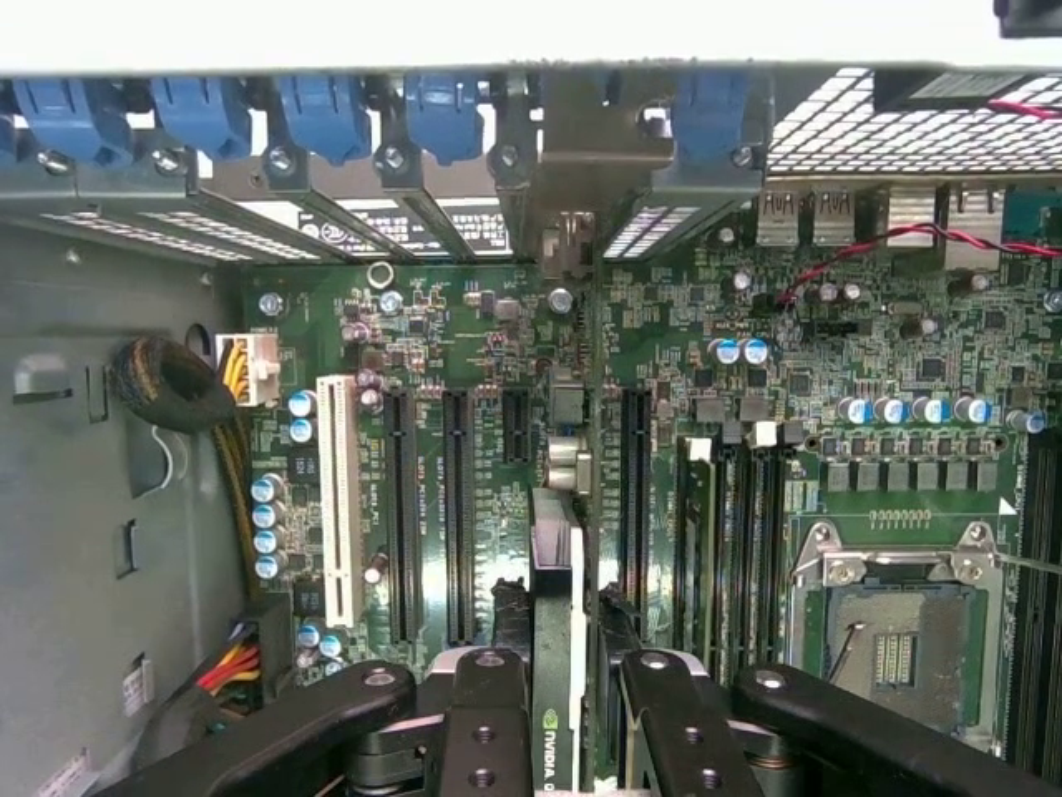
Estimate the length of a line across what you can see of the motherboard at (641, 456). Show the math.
Actual size ≈ 27.3 cm
Edge pixels: (255, 417), (1024, 496)
Size in the image = sqrt((1024 - 255)^2 + (496 - 417)^2) = 773 px
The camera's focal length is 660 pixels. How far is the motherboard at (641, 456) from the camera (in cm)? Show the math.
Depth = focal length * actual size / size in the image = 660 * 27.3 / 773 = 23.3 cm
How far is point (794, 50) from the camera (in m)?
0.073
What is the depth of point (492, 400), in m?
0.228
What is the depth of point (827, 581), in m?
0.229
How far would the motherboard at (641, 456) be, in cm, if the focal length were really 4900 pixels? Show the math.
Depth = focal length * actual size / size in the image = 4900 * 27.3 / 773 = 173.1 cm
